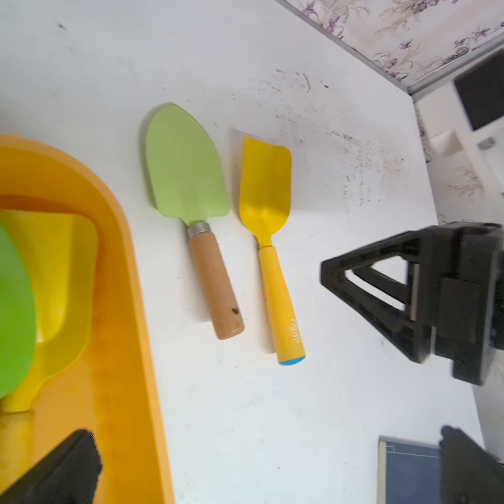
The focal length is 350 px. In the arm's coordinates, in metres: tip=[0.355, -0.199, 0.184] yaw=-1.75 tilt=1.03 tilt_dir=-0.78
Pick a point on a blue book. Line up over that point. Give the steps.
Blue book: pixel (407, 497)
Spot straight below the gripper: (85, 405)
Error right in the picture: about 0.374 m
Error up in the picture: about -0.118 m
Picture right, in the arm's axes = (cos(yaw), sin(yaw)) = (cos(-1.75), sin(-1.75)) = (-0.178, -0.984)
Picture up, in the arm's axes = (-sin(yaw), cos(yaw)) = (0.984, -0.178)
Move = error right * picture right + error up * picture up = 0.374 * (-0.178, -0.984) + (-0.118) * (0.984, -0.178) = (-0.183, -0.347) m
New position = tip + move = (0.355, -0.199) + (-0.183, -0.347) = (0.172, -0.546) m
Distance to move = sqrt((-0.183)^2 + (-0.347)^2) = 0.392 m
Lined up already (within 0.02 m)? 0.392 >= 0.02, so no
